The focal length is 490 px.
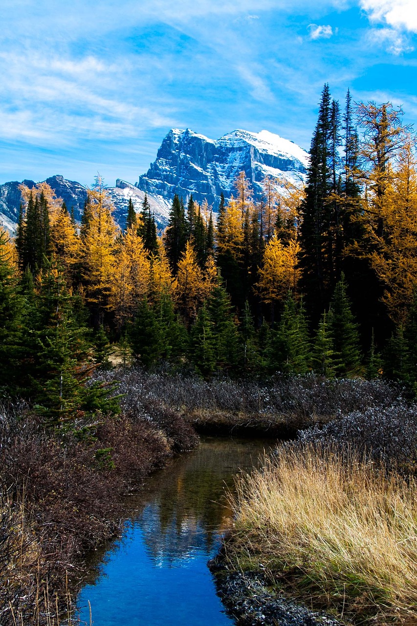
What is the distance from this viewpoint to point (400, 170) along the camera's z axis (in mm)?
27812

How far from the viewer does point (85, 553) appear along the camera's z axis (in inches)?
335

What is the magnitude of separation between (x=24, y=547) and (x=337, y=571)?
4012 mm

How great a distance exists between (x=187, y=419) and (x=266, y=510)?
11568 millimetres

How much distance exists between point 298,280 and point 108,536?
99.1ft

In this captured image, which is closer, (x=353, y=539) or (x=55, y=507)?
(x=353, y=539)

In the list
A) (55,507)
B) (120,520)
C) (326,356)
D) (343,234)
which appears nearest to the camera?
(55,507)

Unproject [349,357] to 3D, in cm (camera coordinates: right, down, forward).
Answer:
(699, 220, 2441)

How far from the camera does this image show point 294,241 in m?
45.7

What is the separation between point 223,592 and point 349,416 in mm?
8771

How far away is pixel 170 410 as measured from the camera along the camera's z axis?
18.1 metres

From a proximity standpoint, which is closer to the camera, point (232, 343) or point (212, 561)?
point (212, 561)

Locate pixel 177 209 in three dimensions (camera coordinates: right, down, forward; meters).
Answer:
(-3.82, -12.68, 59.97)

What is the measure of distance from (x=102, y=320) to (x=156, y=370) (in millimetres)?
20367

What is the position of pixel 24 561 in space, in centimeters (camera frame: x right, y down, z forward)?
(-235, 317, 628)

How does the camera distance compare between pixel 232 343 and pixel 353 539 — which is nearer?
pixel 353 539

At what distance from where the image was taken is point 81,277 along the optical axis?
45.2 metres

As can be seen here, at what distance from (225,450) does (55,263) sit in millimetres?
9333

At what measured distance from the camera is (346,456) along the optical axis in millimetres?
11930

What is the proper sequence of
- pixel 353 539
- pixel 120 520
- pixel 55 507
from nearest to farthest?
pixel 353 539
pixel 55 507
pixel 120 520

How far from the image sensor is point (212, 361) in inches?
1022

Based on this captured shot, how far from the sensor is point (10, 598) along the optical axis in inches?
198

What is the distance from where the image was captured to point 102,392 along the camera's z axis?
11.9 meters
